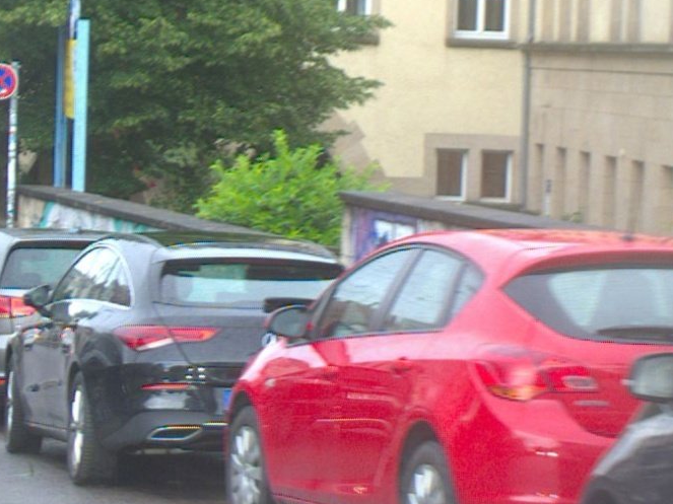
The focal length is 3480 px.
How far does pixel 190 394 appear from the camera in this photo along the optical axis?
18.3 meters

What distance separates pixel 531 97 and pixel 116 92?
103 ft

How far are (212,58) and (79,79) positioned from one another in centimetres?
257

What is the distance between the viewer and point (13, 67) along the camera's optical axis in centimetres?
4515

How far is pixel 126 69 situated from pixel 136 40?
2.09m

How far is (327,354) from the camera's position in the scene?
1553 centimetres

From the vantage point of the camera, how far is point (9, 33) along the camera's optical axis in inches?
1782

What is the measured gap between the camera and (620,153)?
6737cm

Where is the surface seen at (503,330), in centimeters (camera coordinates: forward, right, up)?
(1364, 65, -30)

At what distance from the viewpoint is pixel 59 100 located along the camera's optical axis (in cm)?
4788

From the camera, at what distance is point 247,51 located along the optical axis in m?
47.4

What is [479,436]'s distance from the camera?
527 inches

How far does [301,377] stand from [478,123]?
189 feet

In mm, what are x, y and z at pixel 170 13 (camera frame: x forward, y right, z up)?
(47016, -2250, 3211)

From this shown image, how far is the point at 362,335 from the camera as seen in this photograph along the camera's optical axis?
1553cm

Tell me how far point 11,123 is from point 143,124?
2.07 metres

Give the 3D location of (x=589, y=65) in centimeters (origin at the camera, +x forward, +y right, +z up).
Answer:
(7002, 504, 371)
